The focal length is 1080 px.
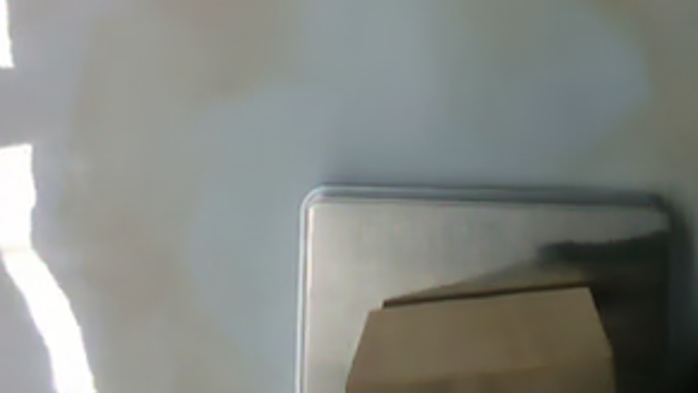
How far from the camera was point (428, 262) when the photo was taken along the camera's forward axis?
1.024 ft

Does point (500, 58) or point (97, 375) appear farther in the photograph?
point (97, 375)

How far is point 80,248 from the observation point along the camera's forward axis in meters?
0.34

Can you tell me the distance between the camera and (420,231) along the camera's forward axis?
312mm

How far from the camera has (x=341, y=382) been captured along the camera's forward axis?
31.9 centimetres

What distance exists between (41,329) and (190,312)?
0.04 meters

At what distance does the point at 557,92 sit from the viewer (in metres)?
0.31

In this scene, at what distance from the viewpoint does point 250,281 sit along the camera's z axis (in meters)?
0.33

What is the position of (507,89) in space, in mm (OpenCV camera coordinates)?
(46, -31, 312)

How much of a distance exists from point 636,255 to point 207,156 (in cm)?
12.8

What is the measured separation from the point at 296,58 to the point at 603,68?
90 millimetres

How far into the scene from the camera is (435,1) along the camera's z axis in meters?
0.31

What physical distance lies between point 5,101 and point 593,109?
0.562 feet

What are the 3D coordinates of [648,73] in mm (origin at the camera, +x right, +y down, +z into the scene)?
(87, -36, 306)

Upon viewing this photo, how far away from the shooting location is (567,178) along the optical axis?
0.31 m

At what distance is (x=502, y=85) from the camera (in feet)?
1.02

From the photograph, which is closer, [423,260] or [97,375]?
[423,260]

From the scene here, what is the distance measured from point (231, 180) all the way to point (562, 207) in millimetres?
97

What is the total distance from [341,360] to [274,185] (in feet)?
0.18

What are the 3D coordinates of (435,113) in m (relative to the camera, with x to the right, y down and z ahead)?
(0.025, -0.024, 0.316)
